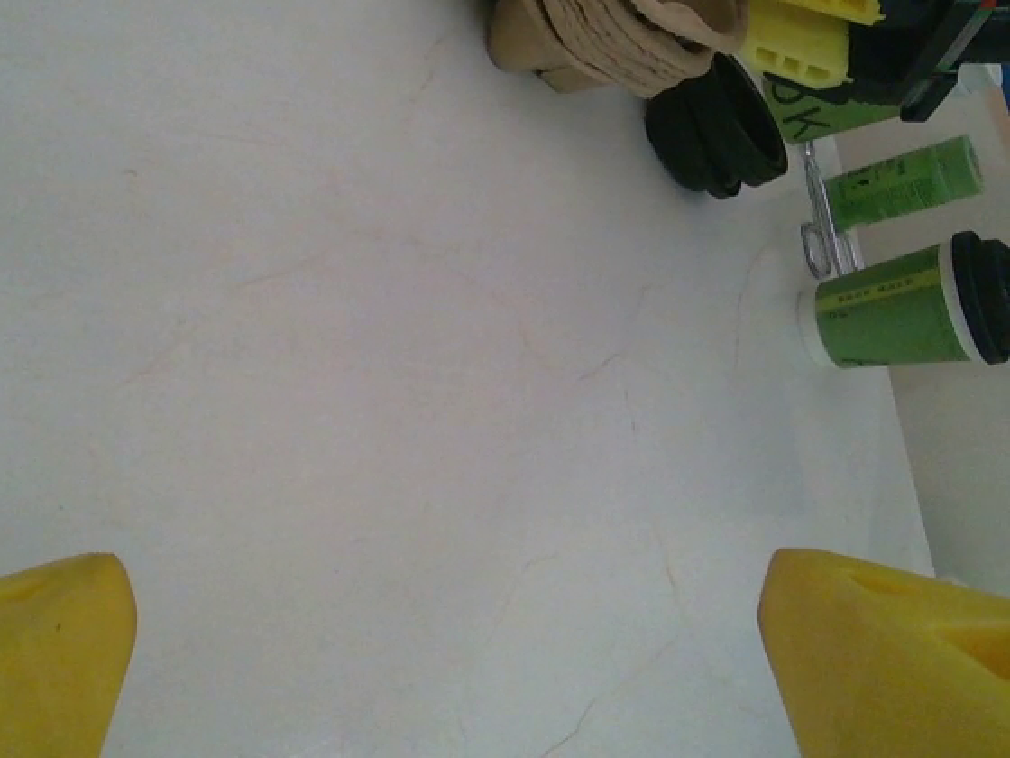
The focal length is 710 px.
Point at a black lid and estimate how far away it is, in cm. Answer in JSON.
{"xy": [980, 260], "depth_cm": 44.3}
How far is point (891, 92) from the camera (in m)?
0.308
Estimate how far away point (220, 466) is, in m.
0.201
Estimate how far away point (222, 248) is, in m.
0.216
